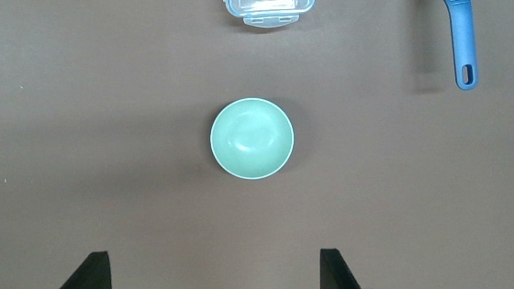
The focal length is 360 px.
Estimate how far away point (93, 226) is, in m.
0.653
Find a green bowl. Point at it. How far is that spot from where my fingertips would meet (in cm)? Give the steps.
Where the fingertips would meet: at (215, 256), depth ≈ 16.4 cm
Green bowl: at (251, 135), depth ≈ 60.9 cm
Forward = object depth - fingertip depth = 60.9 - 16.4 = 44.5 cm
Right of the fingertips ≈ 3.3 cm
Down from the fingertips ≈ -4.6 cm
Distance = √(forward² + right² + down²) = √(44.5² + 3.3² + (-4.6)²) = 44.9 cm
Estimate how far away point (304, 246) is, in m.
0.648
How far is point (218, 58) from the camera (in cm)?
60.0
